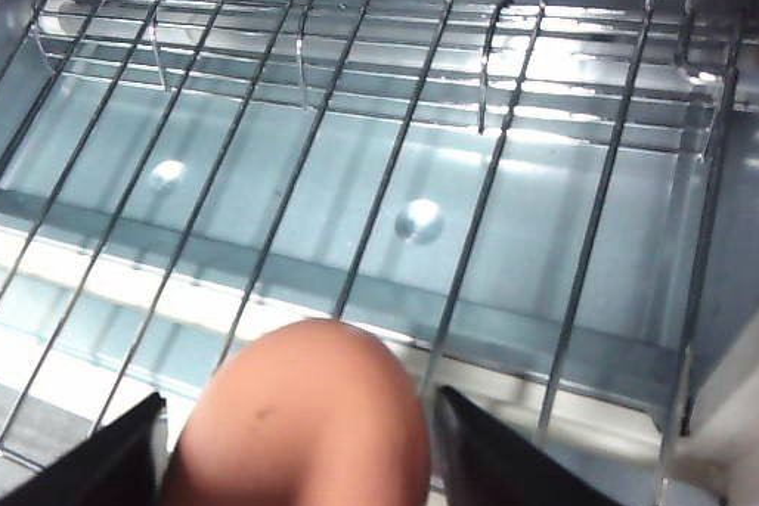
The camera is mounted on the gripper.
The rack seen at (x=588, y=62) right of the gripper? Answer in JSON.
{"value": true}

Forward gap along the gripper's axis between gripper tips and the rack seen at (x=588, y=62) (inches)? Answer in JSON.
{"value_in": 4.7}

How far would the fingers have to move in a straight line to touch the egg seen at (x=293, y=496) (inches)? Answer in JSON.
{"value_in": 1.2}

